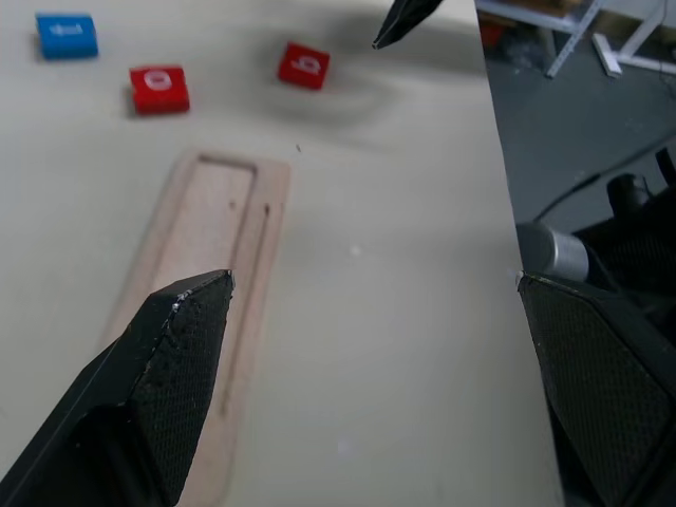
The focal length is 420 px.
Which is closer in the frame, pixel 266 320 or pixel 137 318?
pixel 137 318

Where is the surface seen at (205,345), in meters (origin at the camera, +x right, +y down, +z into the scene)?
(-0.027, 0.018, 0.084)

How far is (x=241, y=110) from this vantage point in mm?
247

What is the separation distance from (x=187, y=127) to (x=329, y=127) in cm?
8.2

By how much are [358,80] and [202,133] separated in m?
0.12

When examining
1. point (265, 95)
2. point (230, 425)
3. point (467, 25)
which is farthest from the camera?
point (467, 25)

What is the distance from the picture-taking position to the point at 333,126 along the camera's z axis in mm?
255

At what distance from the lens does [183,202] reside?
0.676 ft

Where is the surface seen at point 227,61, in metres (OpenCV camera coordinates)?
(-0.071, -0.124, 0.265)

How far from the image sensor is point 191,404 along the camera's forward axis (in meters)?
0.08

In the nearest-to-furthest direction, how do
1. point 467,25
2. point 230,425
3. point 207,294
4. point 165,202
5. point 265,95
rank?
point 207,294 → point 230,425 → point 165,202 → point 265,95 → point 467,25

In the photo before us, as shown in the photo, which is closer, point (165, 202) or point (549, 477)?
point (549, 477)

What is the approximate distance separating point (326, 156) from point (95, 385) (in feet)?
0.66

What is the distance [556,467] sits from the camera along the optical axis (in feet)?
0.57

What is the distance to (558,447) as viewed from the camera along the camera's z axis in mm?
178

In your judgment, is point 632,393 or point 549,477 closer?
point 632,393

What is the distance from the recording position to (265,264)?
0.20 meters

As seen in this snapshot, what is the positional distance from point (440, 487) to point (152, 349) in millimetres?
143

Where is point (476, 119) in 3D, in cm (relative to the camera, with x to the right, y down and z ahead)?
(9.6, -9.4, 28.8)

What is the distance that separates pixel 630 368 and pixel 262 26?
304 mm

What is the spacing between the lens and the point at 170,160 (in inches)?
8.68

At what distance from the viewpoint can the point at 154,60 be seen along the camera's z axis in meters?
0.25
